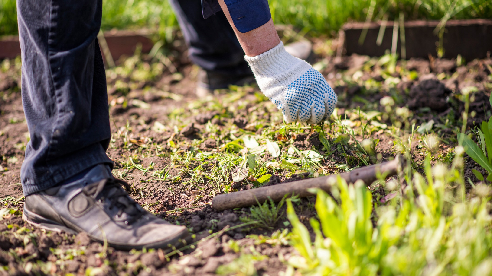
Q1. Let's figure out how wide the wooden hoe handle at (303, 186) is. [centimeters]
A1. about 3 centimeters

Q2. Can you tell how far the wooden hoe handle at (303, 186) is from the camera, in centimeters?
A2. about 69 centimeters

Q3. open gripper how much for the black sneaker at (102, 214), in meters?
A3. about 0.12 meters

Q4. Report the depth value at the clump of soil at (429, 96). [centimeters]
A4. about 103 centimeters

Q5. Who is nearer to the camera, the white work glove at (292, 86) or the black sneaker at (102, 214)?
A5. the black sneaker

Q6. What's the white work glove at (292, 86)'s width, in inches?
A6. about 4 inches

